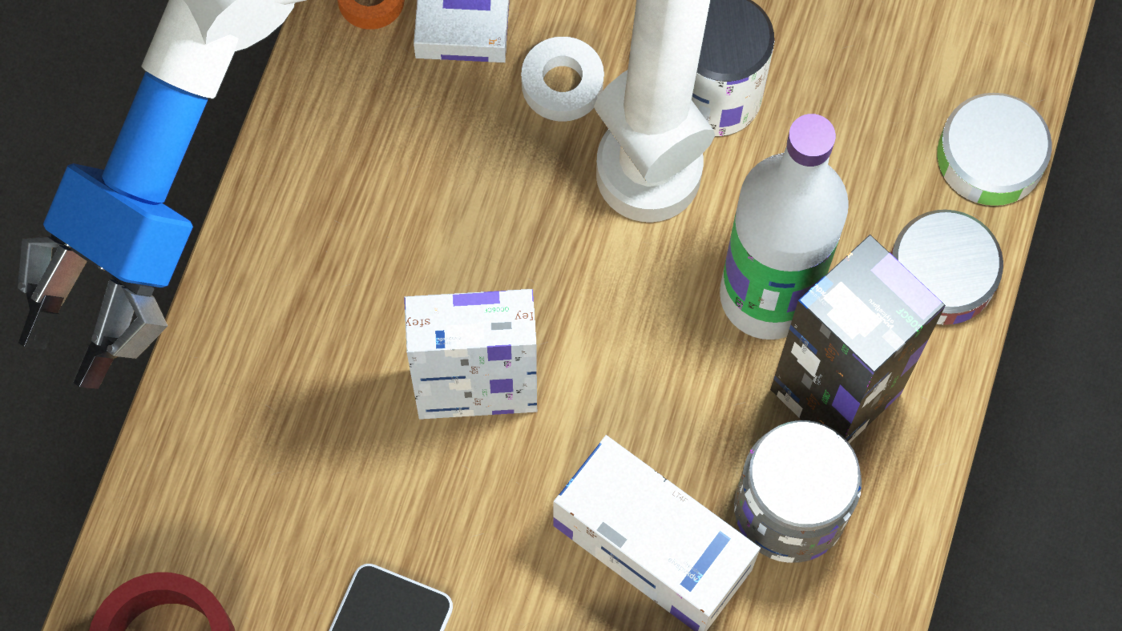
[request] distance camera the can at (732,64)
A) 1.03 m
B) 1.68 m
[reply] B)
[request] Find out if the box at (654,535) is farther than 3 m from the camera
A) No
B) Yes
[reply] A)
[request] Which one's nearer, the surface at (515,572) or the surface at (1031,395)?
A) the surface at (515,572)
B) the surface at (1031,395)
[reply] A)
